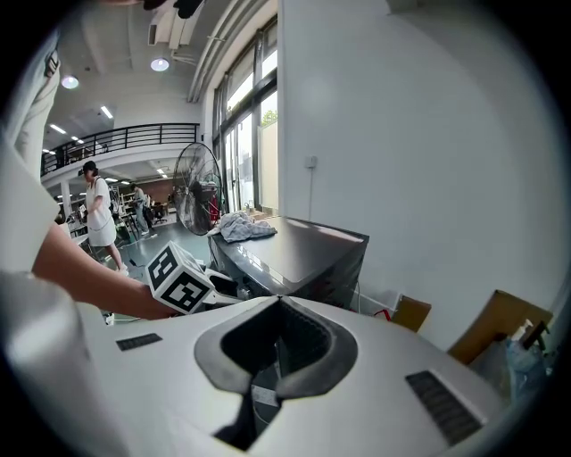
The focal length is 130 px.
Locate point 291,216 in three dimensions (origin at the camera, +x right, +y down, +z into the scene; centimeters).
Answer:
(7.2, -11.8, 126.5)

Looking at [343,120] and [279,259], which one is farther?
[343,120]

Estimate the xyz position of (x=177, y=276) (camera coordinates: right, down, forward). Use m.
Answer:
(-0.133, 0.060, 0.140)

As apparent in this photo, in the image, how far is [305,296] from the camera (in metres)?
0.272

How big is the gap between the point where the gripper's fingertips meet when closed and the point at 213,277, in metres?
0.231

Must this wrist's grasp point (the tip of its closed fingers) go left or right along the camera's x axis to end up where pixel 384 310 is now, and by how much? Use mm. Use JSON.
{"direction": "right", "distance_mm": 518}

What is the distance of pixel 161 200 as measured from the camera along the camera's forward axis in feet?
14.961

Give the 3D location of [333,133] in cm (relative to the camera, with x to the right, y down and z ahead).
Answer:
(33.7, -65.0, 77.5)

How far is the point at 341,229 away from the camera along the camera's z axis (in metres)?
0.609

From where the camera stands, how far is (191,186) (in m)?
0.974

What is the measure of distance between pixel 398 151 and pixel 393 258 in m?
0.602

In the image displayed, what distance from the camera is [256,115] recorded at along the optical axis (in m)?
1.785

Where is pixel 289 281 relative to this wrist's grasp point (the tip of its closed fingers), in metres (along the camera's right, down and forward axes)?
(0.019, 0.060, 0.171)

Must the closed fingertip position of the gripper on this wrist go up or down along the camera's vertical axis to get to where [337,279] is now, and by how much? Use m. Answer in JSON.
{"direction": "down", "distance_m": 0.101}

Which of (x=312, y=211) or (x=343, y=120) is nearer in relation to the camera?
(x=343, y=120)

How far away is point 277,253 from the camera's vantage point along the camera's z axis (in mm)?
403

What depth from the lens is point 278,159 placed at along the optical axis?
1.196m

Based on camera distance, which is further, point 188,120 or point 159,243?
point 188,120

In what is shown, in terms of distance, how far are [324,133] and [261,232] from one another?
840mm

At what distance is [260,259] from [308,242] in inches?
7.72

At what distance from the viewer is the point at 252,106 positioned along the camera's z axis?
1.763m

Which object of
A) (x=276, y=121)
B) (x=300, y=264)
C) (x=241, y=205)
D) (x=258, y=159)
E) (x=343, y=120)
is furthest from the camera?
(x=241, y=205)

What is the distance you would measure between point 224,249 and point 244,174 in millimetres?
2346

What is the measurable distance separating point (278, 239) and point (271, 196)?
157.5 cm

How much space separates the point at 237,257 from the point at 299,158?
98.1cm

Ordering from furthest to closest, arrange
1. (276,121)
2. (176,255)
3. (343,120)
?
(276,121) > (343,120) > (176,255)

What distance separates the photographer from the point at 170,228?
3.487 meters
